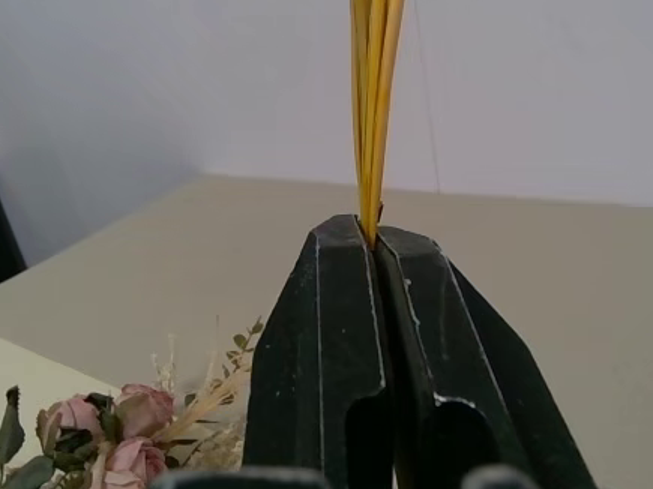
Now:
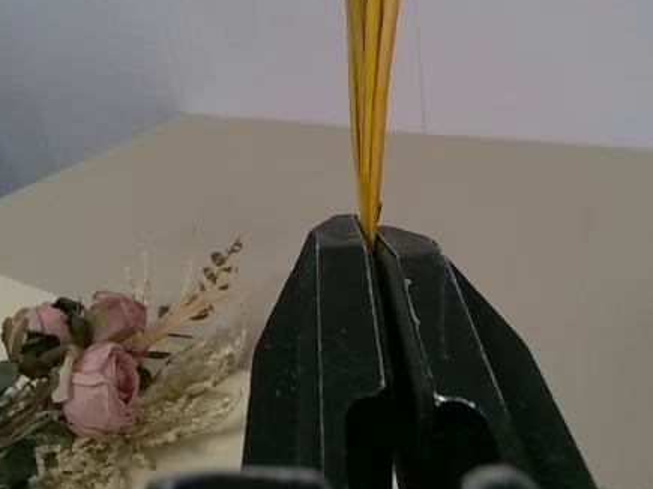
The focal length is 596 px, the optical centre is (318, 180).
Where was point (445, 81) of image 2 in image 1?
[456, 143]
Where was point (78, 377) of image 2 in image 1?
[110, 476]
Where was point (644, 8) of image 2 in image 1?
[647, 71]
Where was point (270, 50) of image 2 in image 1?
[285, 114]
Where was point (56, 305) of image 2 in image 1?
[87, 399]
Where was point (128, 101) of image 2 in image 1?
[149, 164]
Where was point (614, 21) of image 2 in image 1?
[619, 84]
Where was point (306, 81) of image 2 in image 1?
[321, 144]
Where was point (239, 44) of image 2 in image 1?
[255, 109]
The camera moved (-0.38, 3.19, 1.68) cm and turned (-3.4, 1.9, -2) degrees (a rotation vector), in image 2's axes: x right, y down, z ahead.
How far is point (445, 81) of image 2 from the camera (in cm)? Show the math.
In image 1: (456, 143)
Lens distortion: small
Corrected for the turn = (456, 143) rotated by (3.4, -1.9, 2) degrees = (438, 112)
Parallax in y = 112 - 81 = 31 px
Pixels from centre = 112 - 180 = -68 px
Depth = (focal length × move down - pixels from centre × move ahead) / parallax = (596 × 3.19 - (-68) × 1.68) / 31 = (1901.24 - (-114.24)) / 31 = 2015.48 / 31 = 65.0 cm
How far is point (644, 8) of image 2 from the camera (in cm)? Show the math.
In image 1: (647, 71)
Lens distortion: small
Corrected for the turn = (647, 71) rotated by (3.4, -1.9, 2) degrees = (630, 48)
Parallax in y = 48 - 8 = 40 px
Pixels from centre = 48 - 180 = -132 px
Depth = (focal length × move down - pixels from centre × move ahead) / parallax = (596 × 3.19 - (-132) × 1.68) / 40 = (1901.24 - (-221.76)) / 40 = 2123 / 40 = 53.1 cm
